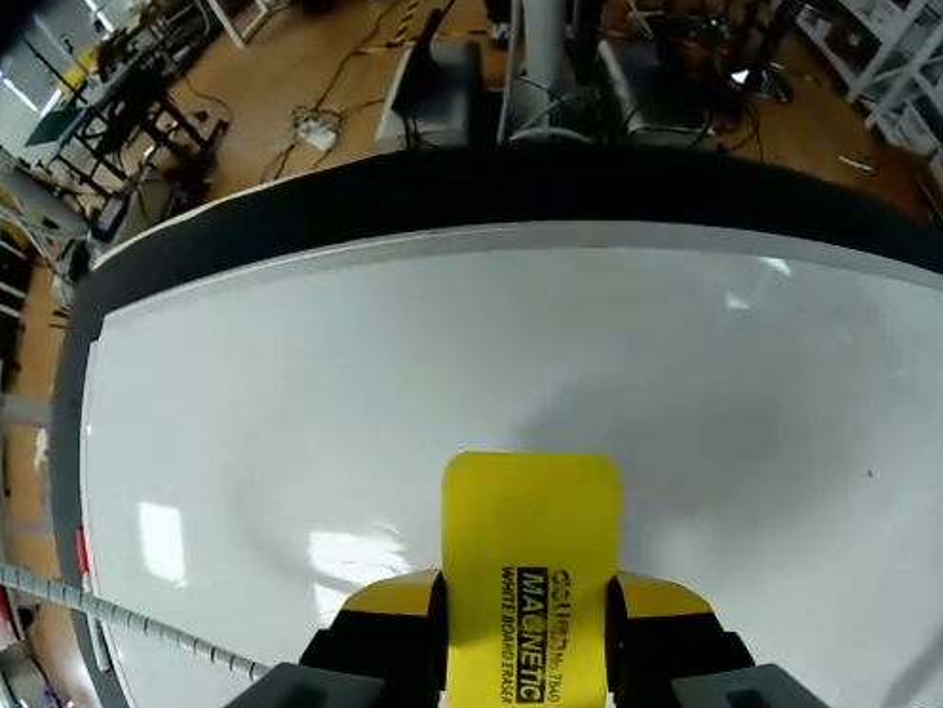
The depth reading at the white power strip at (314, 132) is 109.0cm.
